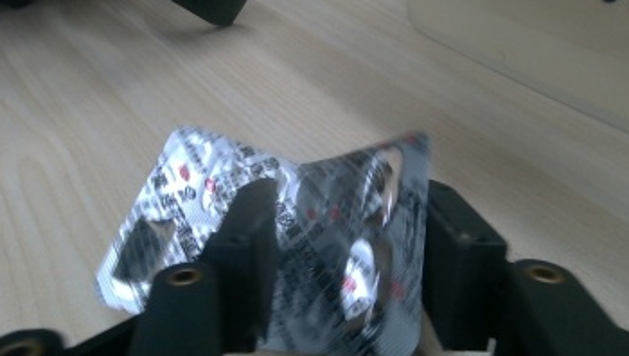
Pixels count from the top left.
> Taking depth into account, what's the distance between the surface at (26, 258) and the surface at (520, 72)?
I get 18.5 cm.
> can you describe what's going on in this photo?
a shiny silver foil packet with printed text and small red marks is between two black gripper fingers. it's on a pale wood-look surface, with part of a dark object at the top and a pale beige object in the top right corner.
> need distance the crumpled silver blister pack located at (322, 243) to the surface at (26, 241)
Best guess: 10.8 cm.
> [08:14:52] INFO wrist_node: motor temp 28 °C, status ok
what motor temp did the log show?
the log showed a motor temp of 28 °c.
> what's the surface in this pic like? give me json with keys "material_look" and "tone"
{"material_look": "wood grain", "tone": "light"}
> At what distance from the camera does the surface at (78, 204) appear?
Maybe 13.7 cm.
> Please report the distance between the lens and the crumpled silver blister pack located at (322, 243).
The crumpled silver blister pack located at (322, 243) sits about 9.1 cm away.
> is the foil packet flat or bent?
bent and crinkled
